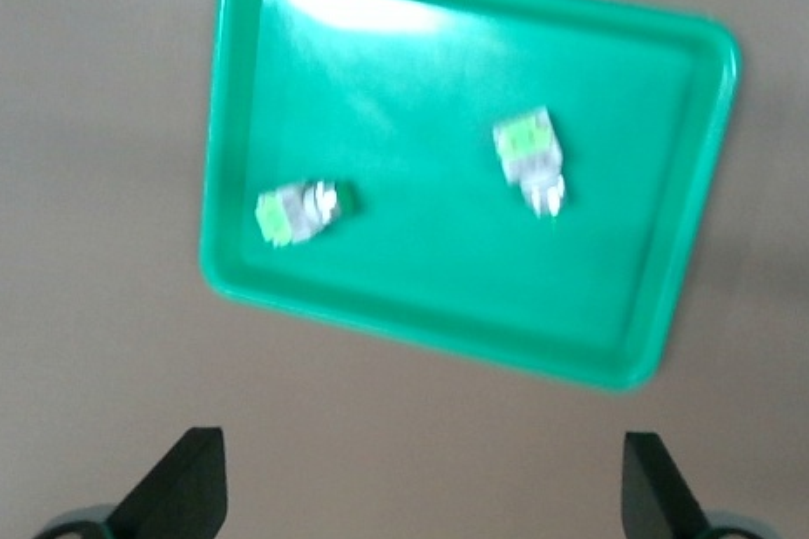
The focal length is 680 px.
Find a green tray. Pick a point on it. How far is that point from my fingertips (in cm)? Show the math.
Where the fingertips would meet: at (425, 472), depth ≈ 16.4 cm
Green tray: at (412, 88), depth ≈ 46.5 cm
Ahead = object depth - fingertip depth = 46.5 - 16.4 = 30.1 cm
Right of the fingertips ≈ -2.8 cm
Down from the fingertips ≈ -15.1 cm
Total distance = √(ahead² + right² + down²) = √(30.1² + (-2.8)² + (-15.1)²) = 33.8 cm
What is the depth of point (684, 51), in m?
0.43
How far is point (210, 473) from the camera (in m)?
0.14
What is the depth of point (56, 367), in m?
0.57
